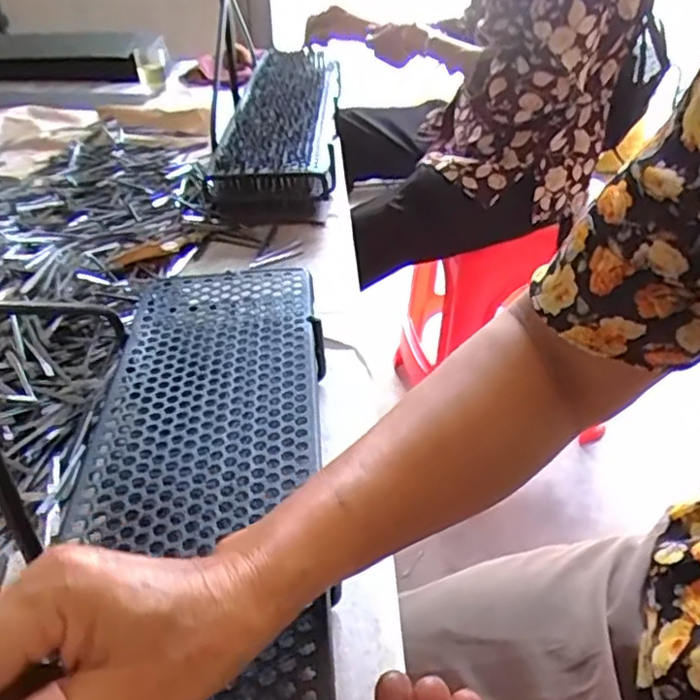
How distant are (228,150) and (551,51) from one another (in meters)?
0.45

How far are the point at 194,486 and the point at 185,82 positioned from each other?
48.27 inches

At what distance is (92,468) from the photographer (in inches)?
15.74

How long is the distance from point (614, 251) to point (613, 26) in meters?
0.80

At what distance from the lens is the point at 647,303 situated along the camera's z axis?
0.30m

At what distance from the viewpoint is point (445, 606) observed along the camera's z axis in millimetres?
452

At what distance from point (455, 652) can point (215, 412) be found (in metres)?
0.22

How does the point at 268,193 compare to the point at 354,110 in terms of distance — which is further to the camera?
the point at 354,110

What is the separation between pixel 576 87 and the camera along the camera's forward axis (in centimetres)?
91.2

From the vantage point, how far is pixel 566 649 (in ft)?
1.31

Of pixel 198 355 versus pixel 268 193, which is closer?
pixel 198 355

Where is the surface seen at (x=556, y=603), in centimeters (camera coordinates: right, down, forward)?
(13.5, 16.6, 43.3)

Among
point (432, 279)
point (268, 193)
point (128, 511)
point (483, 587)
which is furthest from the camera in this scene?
point (432, 279)

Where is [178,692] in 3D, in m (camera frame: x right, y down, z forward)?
(-0.060, 0.120, 0.232)

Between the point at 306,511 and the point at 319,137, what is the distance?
0.71 metres

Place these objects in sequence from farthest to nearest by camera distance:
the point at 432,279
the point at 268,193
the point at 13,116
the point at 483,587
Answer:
the point at 432,279 > the point at 13,116 > the point at 268,193 > the point at 483,587

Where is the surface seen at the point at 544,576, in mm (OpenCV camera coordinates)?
(133, 155, 452)

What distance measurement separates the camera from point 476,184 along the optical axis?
1.04m

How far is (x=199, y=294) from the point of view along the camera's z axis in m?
0.57

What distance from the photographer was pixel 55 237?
78.1 cm

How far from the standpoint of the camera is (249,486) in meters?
0.39

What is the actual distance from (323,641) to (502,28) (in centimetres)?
90.3

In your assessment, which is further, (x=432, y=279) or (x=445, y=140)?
(x=432, y=279)
